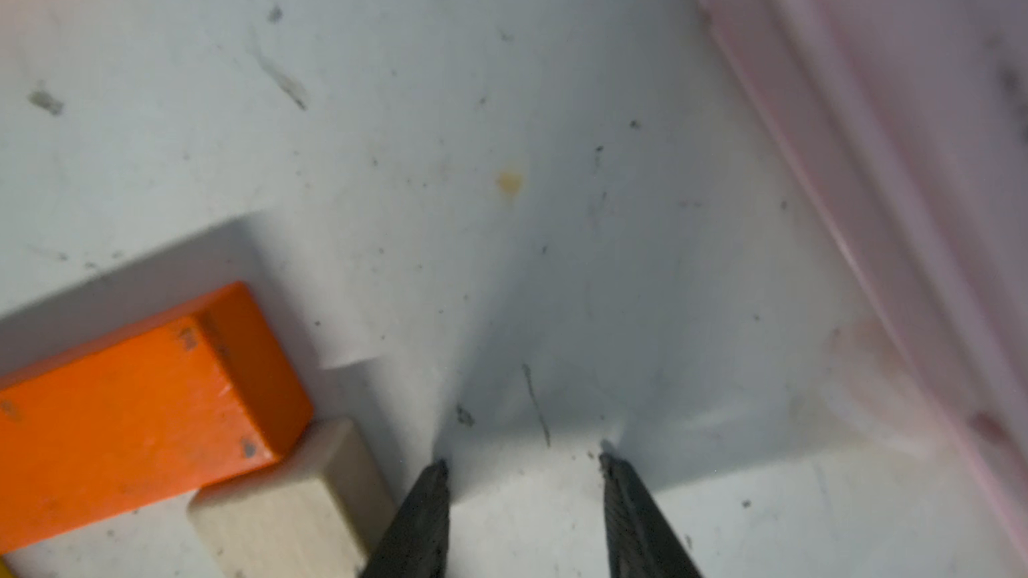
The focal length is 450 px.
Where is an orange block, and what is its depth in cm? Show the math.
Pixel: (176, 405)
Edges: (42, 362), (104, 517)
Span in the image = √((104 − 42)² + (517 − 362)²) = 167 px
Actual span ≈ 2.9 cm
Distance = focal length × actual span ÷ span in the image = 450 × 2.9 ÷ 167 = 7.8 cm
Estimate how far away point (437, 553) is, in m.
0.083
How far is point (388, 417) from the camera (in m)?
0.091
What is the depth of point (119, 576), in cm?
10.6
